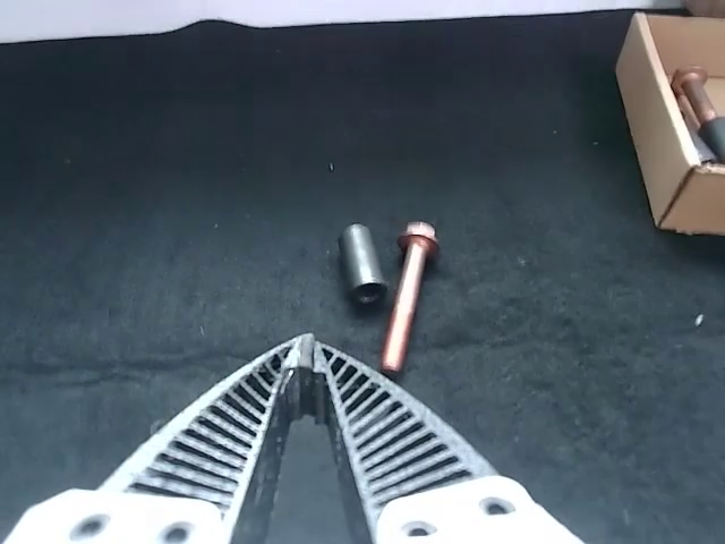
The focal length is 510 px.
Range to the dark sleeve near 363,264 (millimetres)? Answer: Roughly 234mm
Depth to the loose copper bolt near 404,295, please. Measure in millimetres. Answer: Roughly 234mm
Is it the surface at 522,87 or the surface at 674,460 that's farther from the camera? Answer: The surface at 522,87
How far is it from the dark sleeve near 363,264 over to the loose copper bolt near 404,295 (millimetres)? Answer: Roughly 24mm
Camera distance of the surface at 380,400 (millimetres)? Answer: Roughly 103mm
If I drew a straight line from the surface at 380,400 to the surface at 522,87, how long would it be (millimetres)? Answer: Roughly 305mm
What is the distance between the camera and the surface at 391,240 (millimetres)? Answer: Roughly 262mm
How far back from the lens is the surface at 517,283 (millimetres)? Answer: Roughly 247mm
